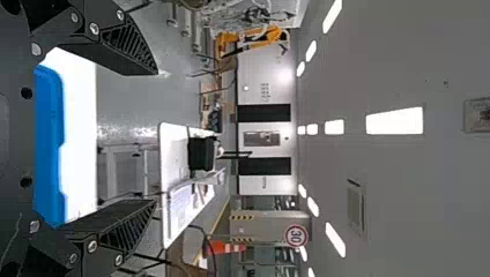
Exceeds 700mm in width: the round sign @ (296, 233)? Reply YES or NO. NO
